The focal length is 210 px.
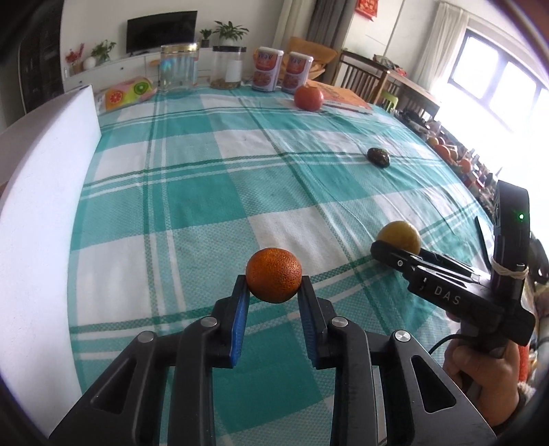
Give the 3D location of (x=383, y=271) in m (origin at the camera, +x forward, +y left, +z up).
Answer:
(0.197, -0.117, -0.047)

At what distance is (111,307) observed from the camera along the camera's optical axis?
0.406 feet

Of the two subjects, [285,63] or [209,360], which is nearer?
[209,360]

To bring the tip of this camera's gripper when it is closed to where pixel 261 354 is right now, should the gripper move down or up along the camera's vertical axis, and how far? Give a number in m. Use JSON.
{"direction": "down", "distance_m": 0.057}

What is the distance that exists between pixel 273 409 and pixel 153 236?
0.17 meters

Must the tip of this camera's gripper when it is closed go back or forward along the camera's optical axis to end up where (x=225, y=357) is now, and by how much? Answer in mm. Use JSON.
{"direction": "back", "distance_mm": 64}

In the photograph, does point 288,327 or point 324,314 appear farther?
point 288,327

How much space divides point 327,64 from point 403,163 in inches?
93.88

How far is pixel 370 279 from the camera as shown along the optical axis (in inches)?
7.43

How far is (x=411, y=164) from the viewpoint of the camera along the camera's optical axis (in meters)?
0.39

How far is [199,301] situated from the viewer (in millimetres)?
149

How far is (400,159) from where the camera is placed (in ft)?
1.28

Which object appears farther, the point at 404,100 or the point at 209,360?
the point at 404,100

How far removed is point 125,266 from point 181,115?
11.61 inches

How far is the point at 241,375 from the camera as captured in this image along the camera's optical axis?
0.12 m

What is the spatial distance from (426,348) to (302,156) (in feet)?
0.95

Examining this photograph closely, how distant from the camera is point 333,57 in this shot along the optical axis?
1.65 m

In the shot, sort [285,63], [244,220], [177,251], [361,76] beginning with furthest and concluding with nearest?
[361,76]
[285,63]
[244,220]
[177,251]

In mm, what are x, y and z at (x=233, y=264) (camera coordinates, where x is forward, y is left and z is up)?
(174, 32, -31)

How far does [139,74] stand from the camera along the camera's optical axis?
5.396ft

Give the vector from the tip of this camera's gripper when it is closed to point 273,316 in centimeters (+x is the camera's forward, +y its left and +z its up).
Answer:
(2.3, -0.2, -3.4)

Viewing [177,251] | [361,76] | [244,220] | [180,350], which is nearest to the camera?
[180,350]

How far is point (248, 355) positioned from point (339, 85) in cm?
263.8

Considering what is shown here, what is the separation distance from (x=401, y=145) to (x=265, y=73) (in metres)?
0.39

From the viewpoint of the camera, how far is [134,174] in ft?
0.69

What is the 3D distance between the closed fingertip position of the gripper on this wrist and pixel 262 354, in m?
0.06

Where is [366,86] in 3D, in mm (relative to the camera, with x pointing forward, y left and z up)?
(1663, -966, 1436)
